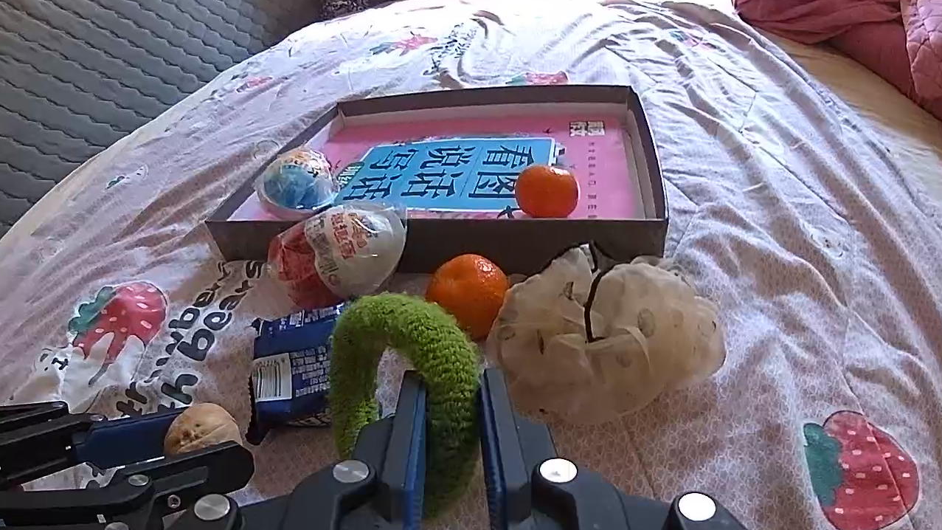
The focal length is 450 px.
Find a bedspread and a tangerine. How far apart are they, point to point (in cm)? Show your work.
Bedspread: at (749, 221), depth ~ 24.2 cm
Tangerine: at (548, 192), depth ~ 25.5 cm
Difference in the image plane ~ 13.2 cm
Depth difference = 25.5 - 24.2 = 1.3 cm
Total distance = sqrt(difference in the image plane**2 + depth difference**2) = sqrt(13.2**2 + 1.3**2) = 13.3 cm
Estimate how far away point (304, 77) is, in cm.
64.3
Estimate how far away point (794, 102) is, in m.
0.370
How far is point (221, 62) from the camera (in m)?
0.935
